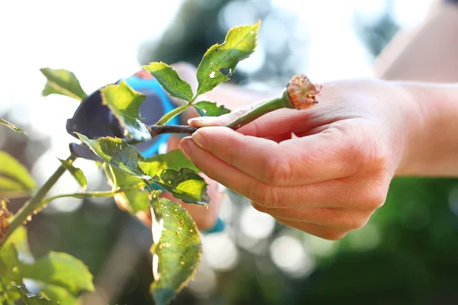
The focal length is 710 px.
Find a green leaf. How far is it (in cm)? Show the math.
Pixel: (226, 56)
Opposite edges: (195, 95), (259, 21)
Size in pixels = √((259 − 195)² + (95 − 21)²) = 98 px
Physical size ≈ 5.6 cm
Distance from the camera = focal length × physical size ÷ size in pixels = 710 × 5.6 ÷ 98 = 40.6 cm
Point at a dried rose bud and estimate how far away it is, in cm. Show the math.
Pixel: (285, 100)
Opposite edges: (227, 126), (318, 85)
Size in pixels = √((318 − 227)² + (126 − 85)²) = 100 px
Physical size ≈ 5.4 cm
Distance from the camera = focal length × physical size ÷ size in pixels = 710 × 5.4 ÷ 100 = 38.3 cm
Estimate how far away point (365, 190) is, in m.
0.432
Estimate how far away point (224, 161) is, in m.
0.401
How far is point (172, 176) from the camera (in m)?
0.386
